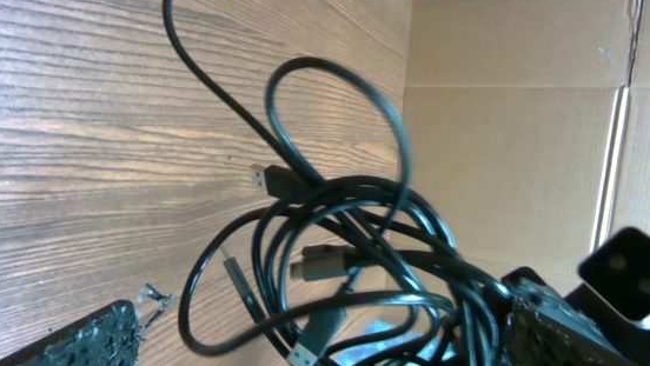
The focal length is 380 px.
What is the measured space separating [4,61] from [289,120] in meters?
0.319

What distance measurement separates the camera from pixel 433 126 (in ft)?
2.917

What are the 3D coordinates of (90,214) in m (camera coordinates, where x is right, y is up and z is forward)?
(-0.185, -0.025, 0.300)

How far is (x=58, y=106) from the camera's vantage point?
10.69 inches

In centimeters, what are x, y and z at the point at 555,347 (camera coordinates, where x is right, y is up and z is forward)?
(4.6, -3.3, 7.5)

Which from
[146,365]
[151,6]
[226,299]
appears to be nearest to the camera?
[151,6]

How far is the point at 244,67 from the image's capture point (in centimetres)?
43.3

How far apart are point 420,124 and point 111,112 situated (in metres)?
0.723

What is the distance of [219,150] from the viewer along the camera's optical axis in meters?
0.415

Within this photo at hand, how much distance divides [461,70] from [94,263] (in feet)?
2.623

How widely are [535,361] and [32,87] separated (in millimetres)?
315

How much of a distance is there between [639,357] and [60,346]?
254 millimetres

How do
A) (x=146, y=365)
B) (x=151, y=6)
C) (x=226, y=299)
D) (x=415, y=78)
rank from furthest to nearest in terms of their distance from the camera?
(x=415, y=78)
(x=226, y=299)
(x=146, y=365)
(x=151, y=6)

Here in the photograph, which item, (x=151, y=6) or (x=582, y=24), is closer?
(x=151, y=6)

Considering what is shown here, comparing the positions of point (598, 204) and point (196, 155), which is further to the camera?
point (598, 204)

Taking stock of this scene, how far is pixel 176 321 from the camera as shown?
389 mm

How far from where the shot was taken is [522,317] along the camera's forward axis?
0.089 meters

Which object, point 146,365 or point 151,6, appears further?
point 146,365

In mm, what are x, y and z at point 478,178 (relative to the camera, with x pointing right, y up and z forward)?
(342, 11, 847)

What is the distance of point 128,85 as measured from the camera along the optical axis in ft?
1.037

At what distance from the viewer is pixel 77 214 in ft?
0.956

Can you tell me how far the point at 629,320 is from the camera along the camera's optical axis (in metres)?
0.202

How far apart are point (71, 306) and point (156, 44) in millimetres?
226
